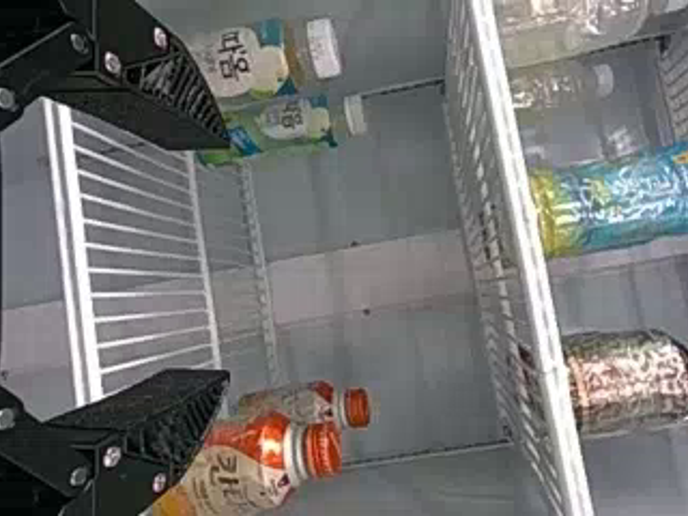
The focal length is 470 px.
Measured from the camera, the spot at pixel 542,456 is 37.8 centimetres away.
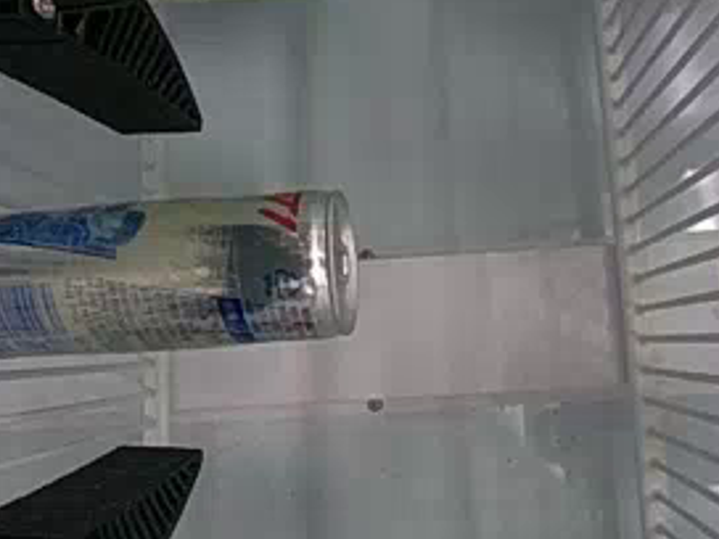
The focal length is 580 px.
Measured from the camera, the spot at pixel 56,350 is 20.4 centimetres away.
